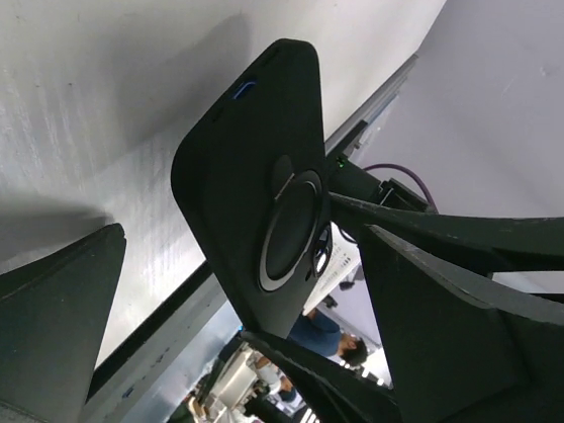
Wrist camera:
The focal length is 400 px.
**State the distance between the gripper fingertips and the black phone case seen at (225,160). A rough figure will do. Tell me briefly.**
Looks like 39 mm.

